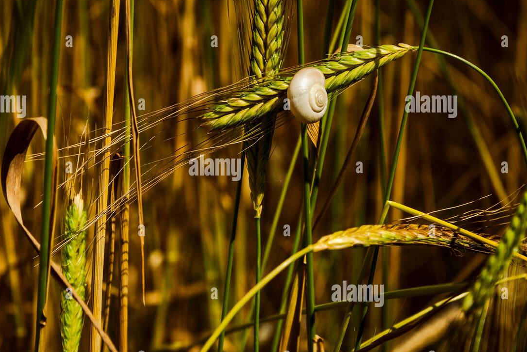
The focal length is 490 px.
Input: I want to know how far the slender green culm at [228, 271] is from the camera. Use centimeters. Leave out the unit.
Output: 16
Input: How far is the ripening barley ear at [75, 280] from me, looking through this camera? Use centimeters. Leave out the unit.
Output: 16
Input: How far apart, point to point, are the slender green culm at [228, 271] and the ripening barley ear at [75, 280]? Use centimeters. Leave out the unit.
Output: 5
